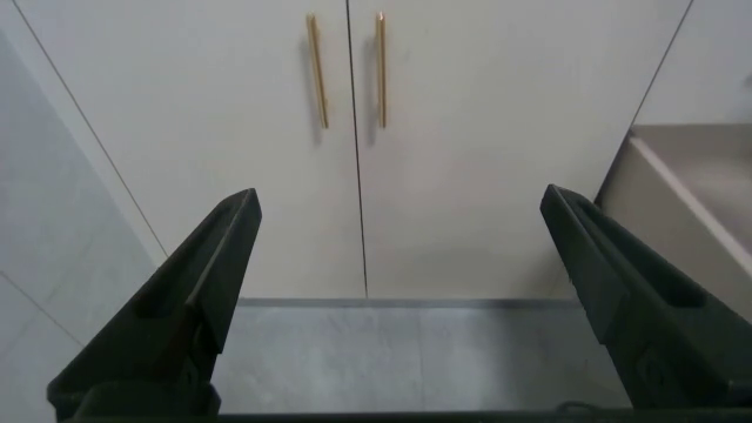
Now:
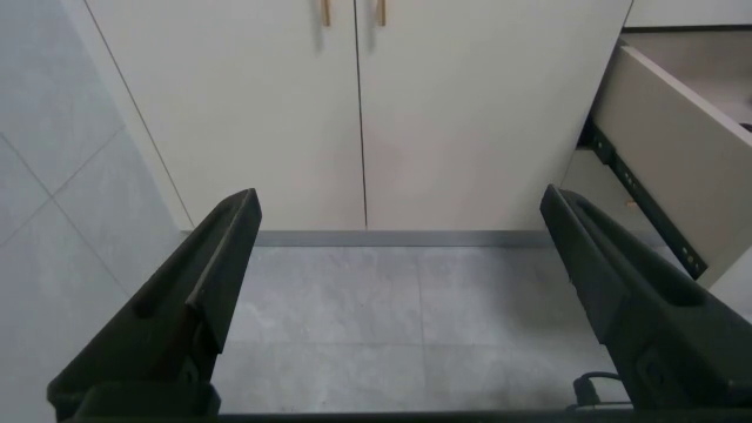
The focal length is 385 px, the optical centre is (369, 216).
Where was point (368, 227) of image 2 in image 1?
[368, 295]
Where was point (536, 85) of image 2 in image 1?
[541, 174]
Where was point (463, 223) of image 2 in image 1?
[465, 292]
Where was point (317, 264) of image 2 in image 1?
[317, 328]
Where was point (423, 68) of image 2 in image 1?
[424, 161]
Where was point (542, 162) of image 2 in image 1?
[546, 241]
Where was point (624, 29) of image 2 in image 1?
[632, 123]
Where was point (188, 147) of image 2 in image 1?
[182, 229]
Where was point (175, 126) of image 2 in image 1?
[169, 211]
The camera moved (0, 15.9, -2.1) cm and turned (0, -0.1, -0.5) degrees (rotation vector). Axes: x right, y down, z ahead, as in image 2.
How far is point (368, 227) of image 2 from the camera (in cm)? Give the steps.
In image 1: (368, 295)
Lens distortion: small
Without the rotation = (368, 295) rotated by (0, 0.1, 0.5) degrees = (368, 295)
Parallax in y = 295 − 227 = 68 px
Pixels from centre = 295 − 216 = 79 px
Depth = (focal length × move down − pixels from centre × move ahead) ÷ parallax = (385 × 15.9 − 79 × (-2.1)) ÷ 68 = (6121.5 − (-165.9)) ÷ 68 = 6287.4 ÷ 68 = 92.5 cm
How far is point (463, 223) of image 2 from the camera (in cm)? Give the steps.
In image 1: (465, 292)
Lens distortion: small
Without the rotation = (465, 292) rotated by (0, 0.1, 0.5) degrees = (465, 293)
Parallax in y = 293 − 223 = 70 px
Pixels from centre = 293 − 216 = 77 px
Depth = (focal length × move down − pixels from centre × move ahead) ÷ parallax = (385 × 15.9 − 77 × (-2.1)) ÷ 70 = (6121.5 − (-161.7)) ÷ 70 = 6283.2 ÷ 70 = 89.8 cm
